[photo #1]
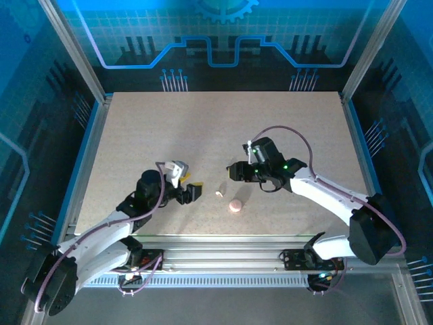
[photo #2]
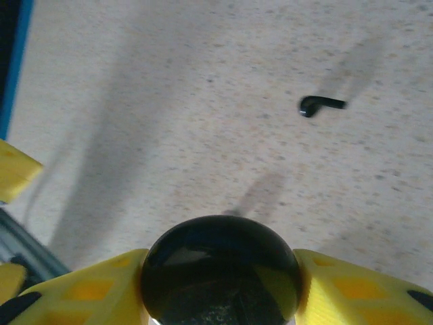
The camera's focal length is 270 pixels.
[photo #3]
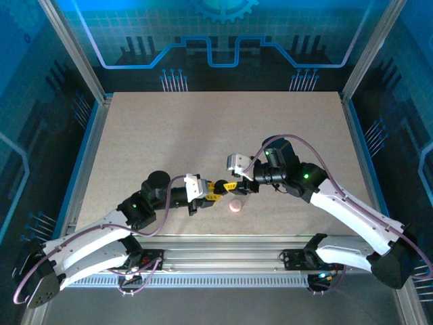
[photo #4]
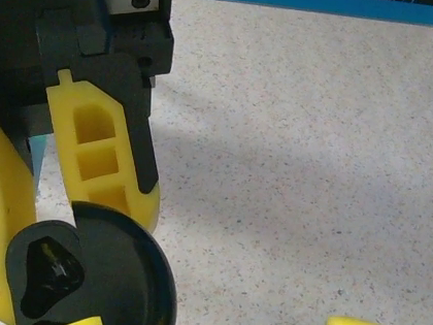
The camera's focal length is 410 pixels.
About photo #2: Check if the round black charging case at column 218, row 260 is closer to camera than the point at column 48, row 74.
Yes
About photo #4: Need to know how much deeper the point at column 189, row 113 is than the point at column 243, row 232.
0.083 m
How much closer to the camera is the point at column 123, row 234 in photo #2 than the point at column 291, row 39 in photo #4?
0.293 m
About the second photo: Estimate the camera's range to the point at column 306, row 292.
0.075 m
